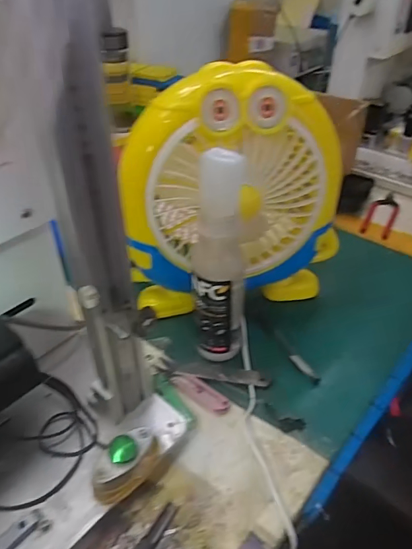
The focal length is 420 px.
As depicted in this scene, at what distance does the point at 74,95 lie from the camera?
0.226 meters

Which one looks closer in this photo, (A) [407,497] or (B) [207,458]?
(B) [207,458]

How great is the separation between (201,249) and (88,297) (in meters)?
0.131

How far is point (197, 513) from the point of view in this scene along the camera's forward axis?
0.343 meters

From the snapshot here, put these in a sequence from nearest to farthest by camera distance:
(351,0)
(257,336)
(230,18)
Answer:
1. (257,336)
2. (351,0)
3. (230,18)

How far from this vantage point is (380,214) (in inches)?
27.43

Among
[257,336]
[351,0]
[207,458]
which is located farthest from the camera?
[351,0]

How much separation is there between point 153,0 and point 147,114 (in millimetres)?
897

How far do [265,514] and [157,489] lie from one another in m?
0.094

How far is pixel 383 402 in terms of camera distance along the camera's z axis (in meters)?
0.413

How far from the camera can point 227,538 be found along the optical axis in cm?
32.8

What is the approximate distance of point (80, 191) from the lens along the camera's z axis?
0.253 metres

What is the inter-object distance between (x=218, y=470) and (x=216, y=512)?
3.8 centimetres

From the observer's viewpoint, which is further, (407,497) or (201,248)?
(407,497)

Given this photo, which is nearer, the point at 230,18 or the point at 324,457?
the point at 324,457

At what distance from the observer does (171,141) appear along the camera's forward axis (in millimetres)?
402

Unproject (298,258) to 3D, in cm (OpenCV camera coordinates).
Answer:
(10.9, -1.8, 50.3)

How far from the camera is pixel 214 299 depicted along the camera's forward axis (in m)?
0.406

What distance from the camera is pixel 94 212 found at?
266mm

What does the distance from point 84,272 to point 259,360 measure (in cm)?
24.5

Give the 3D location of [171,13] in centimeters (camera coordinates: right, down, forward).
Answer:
(-9.3, -69.7, 113.2)

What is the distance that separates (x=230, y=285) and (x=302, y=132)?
0.546 ft

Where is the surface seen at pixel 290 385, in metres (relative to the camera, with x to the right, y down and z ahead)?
(0.087, 0.114, 0.438)
